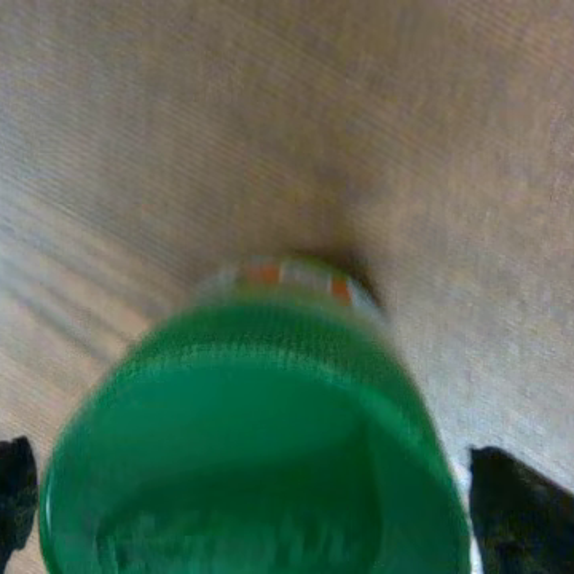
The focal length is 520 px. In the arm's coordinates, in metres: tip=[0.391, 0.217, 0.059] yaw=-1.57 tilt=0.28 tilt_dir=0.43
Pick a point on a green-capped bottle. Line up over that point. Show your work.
Green-capped bottle: at (260, 397)
Going straight down, the gripper lands at: (238, 475)
Error right in the image ≈ 0.005 m
Error up in the image ≈ 0.023 m
Image right, in the arm's axes = (cos(yaw), sin(yaw)) = (cos(-1.57), sin(-1.57)) = (0.001, -1.000)
Image up, in the arm's axes = (-sin(yaw), cos(yaw)) = (1.000, 0.001)
Move = error right * image right + error up * image up = 0.005 * (0.001, -1.000) + 0.023 * (1.000, 0.001) = (0.023, -0.005) m
Goal = tip + move = (0.391, 0.217) + (0.023, -0.005) = (0.414, 0.212) m
Distance to move = sqrt(0.023^2 + (-0.005)^2) = 0.024 m
Lined up before the move (within 0.02 m)? 0.024 >= 0.02, so no
